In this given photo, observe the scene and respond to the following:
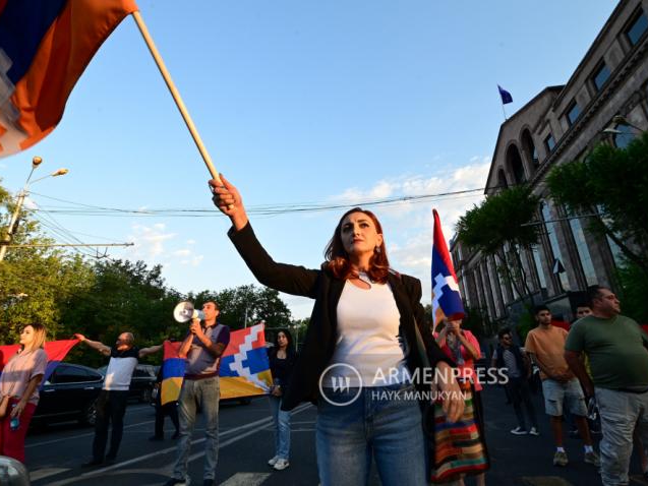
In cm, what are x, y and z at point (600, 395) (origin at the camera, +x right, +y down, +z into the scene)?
(274, 151, 407)

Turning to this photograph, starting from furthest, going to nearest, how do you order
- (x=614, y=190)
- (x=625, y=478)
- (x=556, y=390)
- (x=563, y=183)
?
(x=563, y=183) > (x=614, y=190) > (x=556, y=390) > (x=625, y=478)

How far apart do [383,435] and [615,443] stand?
10.8 feet

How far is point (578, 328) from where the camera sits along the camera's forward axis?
14.3ft

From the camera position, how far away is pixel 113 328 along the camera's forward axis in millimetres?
29346

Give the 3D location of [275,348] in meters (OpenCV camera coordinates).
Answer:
(-0.89, 1.91, 7.22)

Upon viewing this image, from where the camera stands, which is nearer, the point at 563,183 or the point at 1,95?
the point at 1,95

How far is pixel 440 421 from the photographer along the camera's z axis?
6.43 feet

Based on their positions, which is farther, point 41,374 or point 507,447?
point 507,447

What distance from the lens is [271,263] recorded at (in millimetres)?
1929

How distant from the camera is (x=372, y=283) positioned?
7.18 ft

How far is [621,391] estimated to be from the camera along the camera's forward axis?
3.91 metres

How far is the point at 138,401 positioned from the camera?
1959 cm

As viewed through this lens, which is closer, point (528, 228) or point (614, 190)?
point (614, 190)

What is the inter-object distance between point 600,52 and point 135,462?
107 ft

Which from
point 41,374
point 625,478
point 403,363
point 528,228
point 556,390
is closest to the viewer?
point 403,363

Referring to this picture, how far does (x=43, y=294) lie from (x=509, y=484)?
25992 millimetres

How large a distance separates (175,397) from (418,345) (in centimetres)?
811

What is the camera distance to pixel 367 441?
73.3 inches

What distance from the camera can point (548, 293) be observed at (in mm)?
35546

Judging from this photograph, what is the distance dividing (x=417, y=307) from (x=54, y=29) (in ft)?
9.96

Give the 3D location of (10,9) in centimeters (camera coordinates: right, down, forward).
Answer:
(-213, -158, 262)

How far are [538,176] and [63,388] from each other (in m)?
36.5
